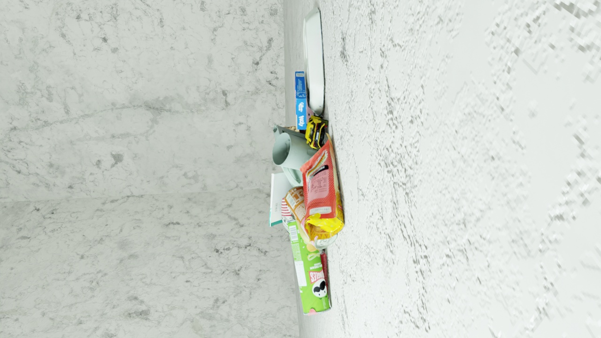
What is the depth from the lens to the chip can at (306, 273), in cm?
108.8
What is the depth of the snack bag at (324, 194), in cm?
88.5
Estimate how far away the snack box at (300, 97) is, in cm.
107.5
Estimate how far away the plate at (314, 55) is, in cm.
106.6
